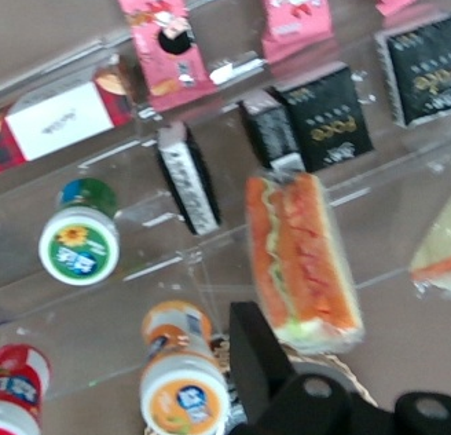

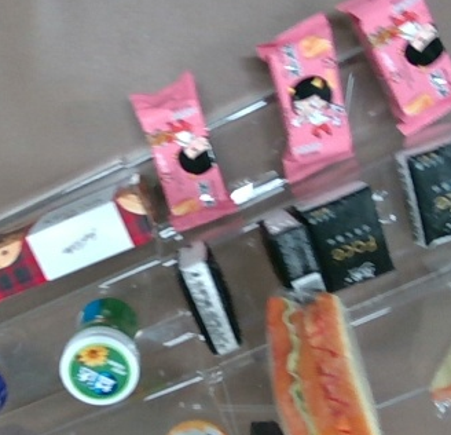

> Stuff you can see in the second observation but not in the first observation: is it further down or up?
Up
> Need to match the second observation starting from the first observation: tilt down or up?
Up
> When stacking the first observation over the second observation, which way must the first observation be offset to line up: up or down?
Down
